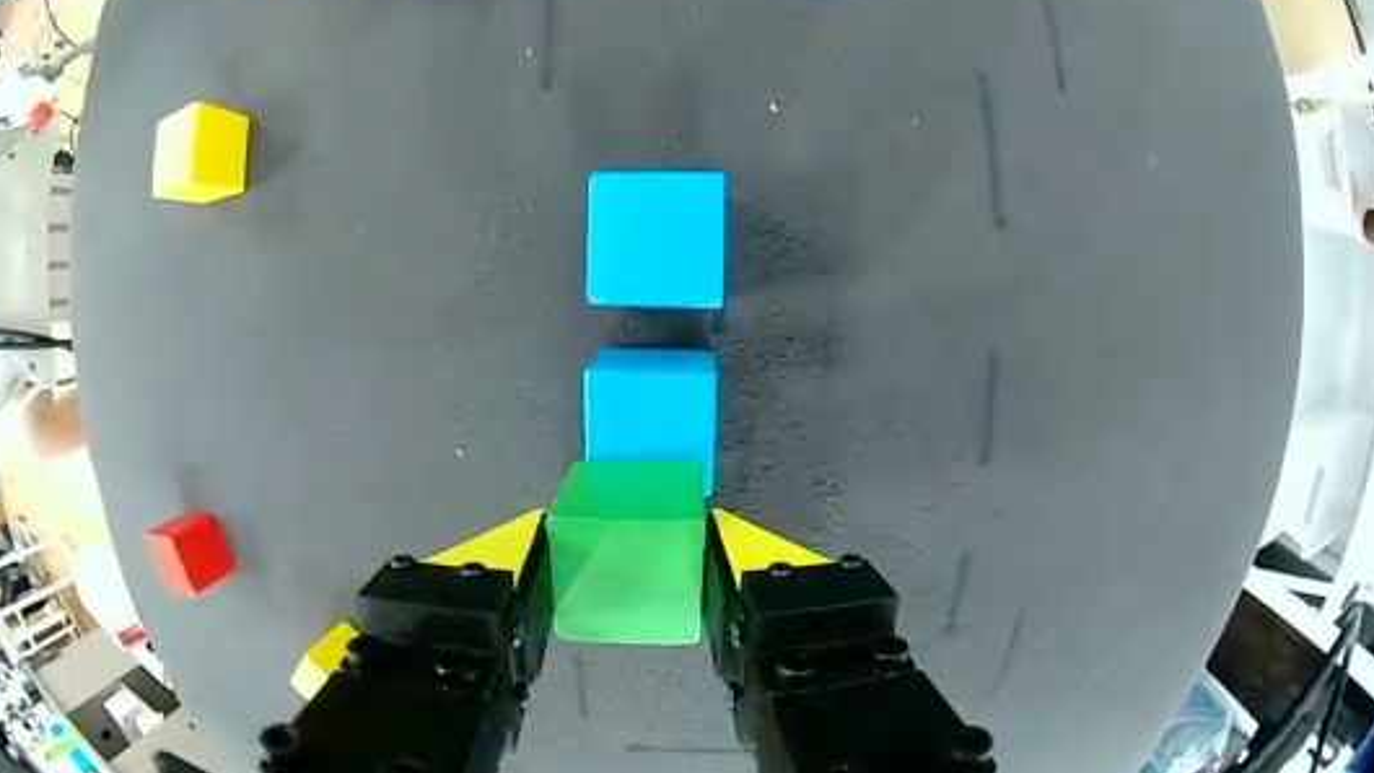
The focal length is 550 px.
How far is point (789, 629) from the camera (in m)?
0.07
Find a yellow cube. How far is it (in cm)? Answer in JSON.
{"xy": [200, 156], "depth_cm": 13.8}
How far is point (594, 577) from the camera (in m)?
0.09
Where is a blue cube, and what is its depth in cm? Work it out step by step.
Pixel: (657, 221)
Endpoints: (589, 239), (724, 239)
Apparent size = 724 - 589 = 135 px
True size ≈ 2.9 cm
Distance from the camera = focal length × true size / apparent size = 550 × 2.9 / 135 = 11.8 cm
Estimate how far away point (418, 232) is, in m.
0.16
